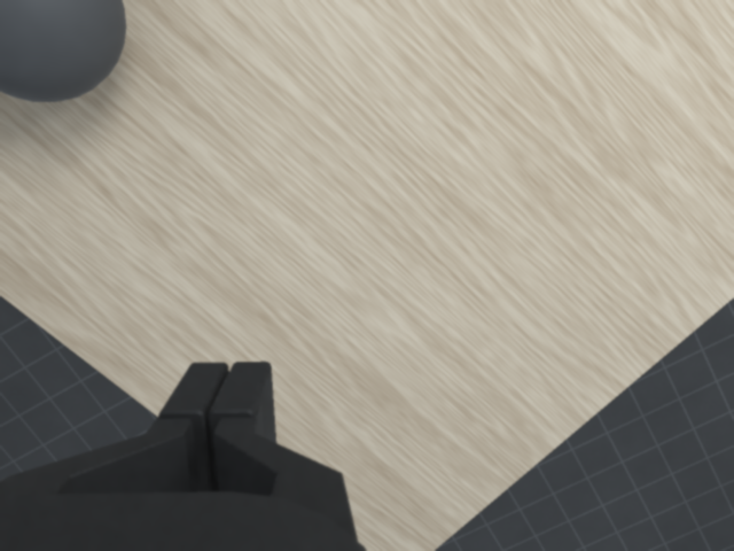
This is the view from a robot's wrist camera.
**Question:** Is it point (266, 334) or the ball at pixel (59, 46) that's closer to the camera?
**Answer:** the ball at pixel (59, 46)

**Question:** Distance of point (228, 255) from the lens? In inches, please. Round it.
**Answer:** approximately 12 inches

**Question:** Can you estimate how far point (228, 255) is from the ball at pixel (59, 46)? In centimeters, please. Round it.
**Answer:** approximately 12 centimeters

